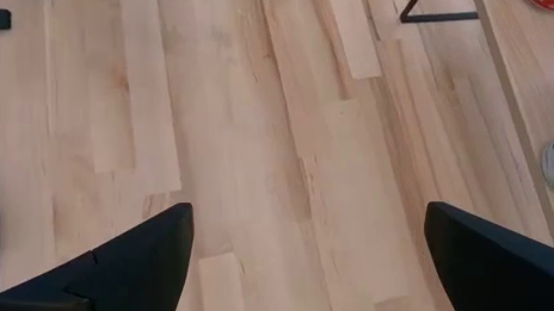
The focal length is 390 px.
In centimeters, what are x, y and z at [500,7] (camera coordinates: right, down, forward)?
(21.8, -14.4, 37.2)

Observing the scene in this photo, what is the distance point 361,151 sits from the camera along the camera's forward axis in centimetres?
47.2

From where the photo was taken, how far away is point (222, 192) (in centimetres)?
43.9

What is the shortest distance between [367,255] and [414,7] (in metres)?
0.35

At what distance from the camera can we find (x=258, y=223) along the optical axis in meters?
0.43

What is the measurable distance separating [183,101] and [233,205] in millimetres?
139

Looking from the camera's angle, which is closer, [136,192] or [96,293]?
[96,293]

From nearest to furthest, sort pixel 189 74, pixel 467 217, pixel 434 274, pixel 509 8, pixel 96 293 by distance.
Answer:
pixel 96 293
pixel 467 217
pixel 509 8
pixel 434 274
pixel 189 74

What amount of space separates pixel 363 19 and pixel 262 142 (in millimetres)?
227

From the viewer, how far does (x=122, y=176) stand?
0.43 metres

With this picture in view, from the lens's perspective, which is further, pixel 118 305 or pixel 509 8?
pixel 509 8

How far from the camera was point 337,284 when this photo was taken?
1.398ft

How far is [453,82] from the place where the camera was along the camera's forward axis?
0.51m

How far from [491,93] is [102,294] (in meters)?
0.56

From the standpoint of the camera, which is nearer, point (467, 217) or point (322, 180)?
point (467, 217)

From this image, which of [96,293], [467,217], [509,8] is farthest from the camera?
[509,8]

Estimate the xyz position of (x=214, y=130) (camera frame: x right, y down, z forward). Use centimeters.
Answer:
(-7.4, -3.0, 45.8)

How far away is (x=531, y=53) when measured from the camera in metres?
0.36

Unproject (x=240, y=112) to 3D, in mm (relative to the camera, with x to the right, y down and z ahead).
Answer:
(-44, -52, 468)

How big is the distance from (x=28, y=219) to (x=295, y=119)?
0.32m

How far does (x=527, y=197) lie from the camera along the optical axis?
0.48 m

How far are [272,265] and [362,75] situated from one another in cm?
26.3

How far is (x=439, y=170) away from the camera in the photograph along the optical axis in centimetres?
47.7
